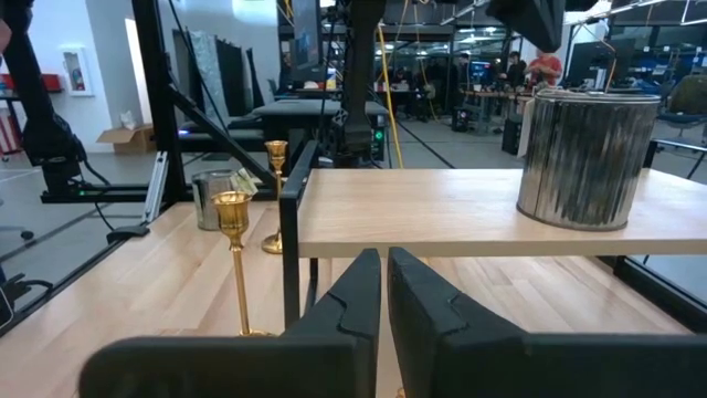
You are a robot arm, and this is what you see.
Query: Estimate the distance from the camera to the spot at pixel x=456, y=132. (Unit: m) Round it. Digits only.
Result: 3.9
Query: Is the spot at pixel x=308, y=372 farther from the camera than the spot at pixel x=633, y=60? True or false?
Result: False
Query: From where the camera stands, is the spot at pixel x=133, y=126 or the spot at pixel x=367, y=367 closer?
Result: spot at pixel x=367, y=367
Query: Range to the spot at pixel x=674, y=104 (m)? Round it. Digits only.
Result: 2.9
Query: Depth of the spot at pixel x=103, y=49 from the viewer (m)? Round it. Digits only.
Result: 3.0
